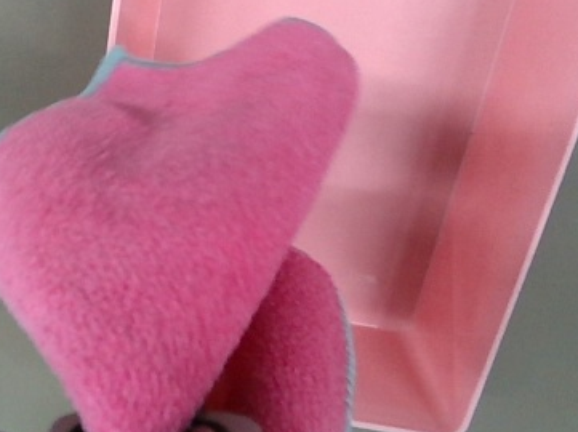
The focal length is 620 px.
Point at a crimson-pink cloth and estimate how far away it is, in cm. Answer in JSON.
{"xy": [138, 208], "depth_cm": 13.9}
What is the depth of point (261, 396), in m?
0.156
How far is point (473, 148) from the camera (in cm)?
40.7
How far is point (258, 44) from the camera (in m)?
0.203
